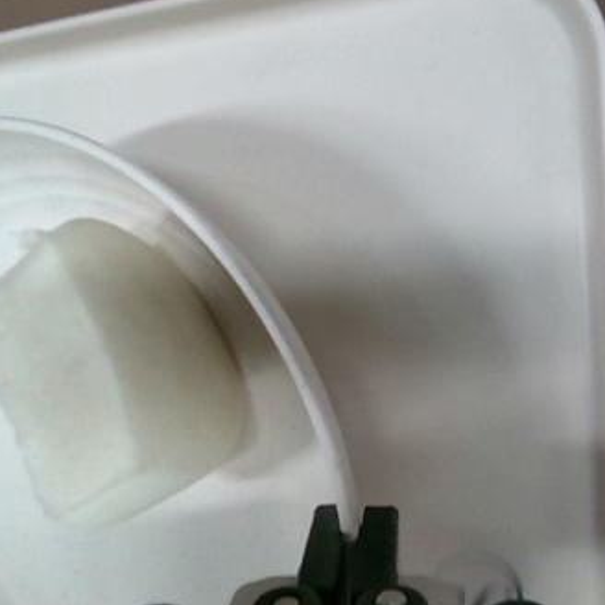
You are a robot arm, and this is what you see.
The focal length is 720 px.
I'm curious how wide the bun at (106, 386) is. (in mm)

57

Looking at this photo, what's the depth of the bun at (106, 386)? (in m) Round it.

0.17

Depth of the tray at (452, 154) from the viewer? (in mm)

185

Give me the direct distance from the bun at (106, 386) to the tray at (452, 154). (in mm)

104

